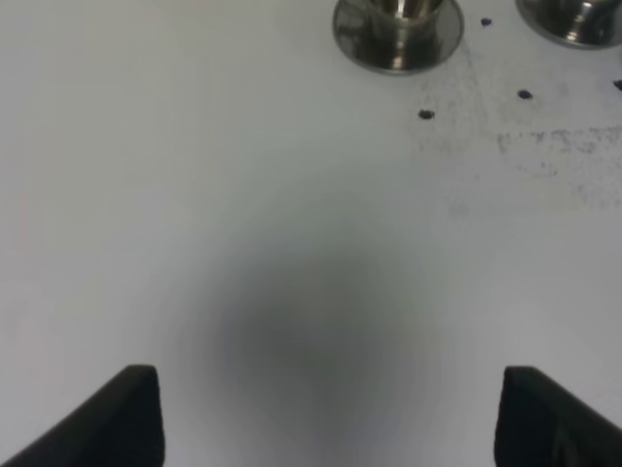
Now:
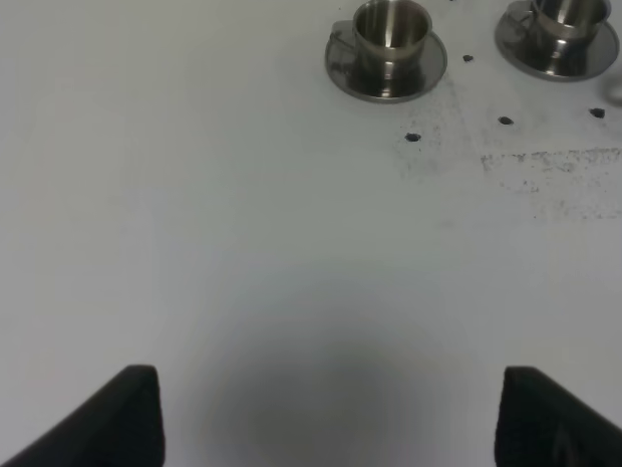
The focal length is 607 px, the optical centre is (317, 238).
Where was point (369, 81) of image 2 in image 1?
[380, 48]
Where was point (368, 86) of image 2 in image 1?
[378, 53]
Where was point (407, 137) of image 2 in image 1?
[420, 113]
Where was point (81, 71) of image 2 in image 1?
[73, 38]
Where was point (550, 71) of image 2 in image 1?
[572, 38]
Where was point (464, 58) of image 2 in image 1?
[483, 22]
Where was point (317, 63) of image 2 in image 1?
[324, 28]
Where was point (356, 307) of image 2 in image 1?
[367, 302]
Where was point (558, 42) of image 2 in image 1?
[583, 5]
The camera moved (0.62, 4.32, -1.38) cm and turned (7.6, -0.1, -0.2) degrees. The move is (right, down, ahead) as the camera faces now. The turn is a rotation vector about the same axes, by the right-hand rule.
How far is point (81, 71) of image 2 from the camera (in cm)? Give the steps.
In image 1: (73, 38)
Lens distortion: small
Without the rotation = (73, 38) rotated by (-7.6, 0.1, 0.2) degrees = (83, 123)
Disparity in y = 123 - 71 = 52 px
Pixels from centre = 123 - 238 = -115 px
Depth = (focal length * move down - pixels from centre * move ahead) / disparity = (607 * 4.32 - (-115) * (-1.38)) / 52 = (2622.24 - 158.7) / 52 = 2463.54 / 52 = 47.4 cm
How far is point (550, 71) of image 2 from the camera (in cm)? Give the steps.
In image 1: (572, 38)
Lens distortion: small
Without the rotation = (572, 38) rotated by (-7.6, 0.1, 0.2) degrees = (565, 125)
Disparity in y = 125 - 71 = 54 px
Pixels from centre = 125 - 238 = -113 px
Depth = (focal length * move down - pixels from centre * move ahead) / disparity = (607 * 4.32 - (-113) * (-1.38)) / 54 = (2622.24 - 155.94) / 54 = 2466.3 / 54 = 45.7 cm
